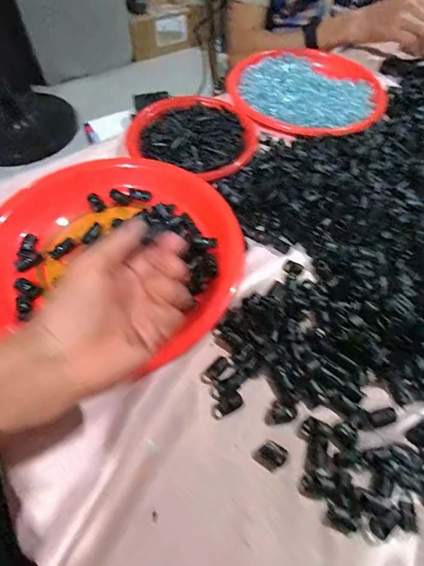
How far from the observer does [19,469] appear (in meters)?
0.257

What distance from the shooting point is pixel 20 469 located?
0.845 ft

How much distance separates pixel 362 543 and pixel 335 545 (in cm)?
2.0

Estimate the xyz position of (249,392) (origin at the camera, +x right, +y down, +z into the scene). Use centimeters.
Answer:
(3.2, 9.3, 29.1)

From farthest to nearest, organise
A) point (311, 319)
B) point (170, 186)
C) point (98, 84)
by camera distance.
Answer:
1. point (98, 84)
2. point (170, 186)
3. point (311, 319)

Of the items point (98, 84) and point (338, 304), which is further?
point (98, 84)

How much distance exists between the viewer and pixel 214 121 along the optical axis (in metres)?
0.438

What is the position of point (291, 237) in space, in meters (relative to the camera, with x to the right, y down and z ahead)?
(0.086, -0.050, 0.368)

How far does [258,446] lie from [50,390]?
16.2cm

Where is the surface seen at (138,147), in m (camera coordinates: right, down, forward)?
(-0.095, -0.174, 0.439)

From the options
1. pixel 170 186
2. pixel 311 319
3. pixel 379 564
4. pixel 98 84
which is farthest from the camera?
pixel 98 84

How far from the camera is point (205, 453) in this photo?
0.266 m

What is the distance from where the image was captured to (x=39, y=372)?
20.3 centimetres

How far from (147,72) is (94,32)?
0.288 metres

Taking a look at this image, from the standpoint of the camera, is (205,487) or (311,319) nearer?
(205,487)

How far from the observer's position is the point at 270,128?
45.4 centimetres

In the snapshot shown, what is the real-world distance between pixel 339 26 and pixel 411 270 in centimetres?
49.6

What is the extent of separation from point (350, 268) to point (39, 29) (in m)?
1.411

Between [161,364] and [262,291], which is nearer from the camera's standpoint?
[161,364]

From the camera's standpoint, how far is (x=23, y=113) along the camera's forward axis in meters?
1.274

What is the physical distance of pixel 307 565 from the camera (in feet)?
0.746

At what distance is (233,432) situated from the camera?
275mm

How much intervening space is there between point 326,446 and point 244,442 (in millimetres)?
63
